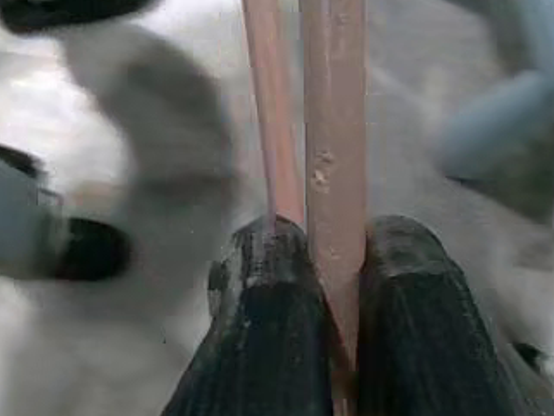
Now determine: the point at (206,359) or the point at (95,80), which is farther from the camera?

The point at (95,80).

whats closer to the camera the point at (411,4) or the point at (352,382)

The point at (352,382).

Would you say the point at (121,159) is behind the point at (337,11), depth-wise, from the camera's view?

Yep.

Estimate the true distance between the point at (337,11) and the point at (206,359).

3.9 cm.

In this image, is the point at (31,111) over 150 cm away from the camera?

Nope.

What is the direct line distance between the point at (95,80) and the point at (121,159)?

9.6 cm.

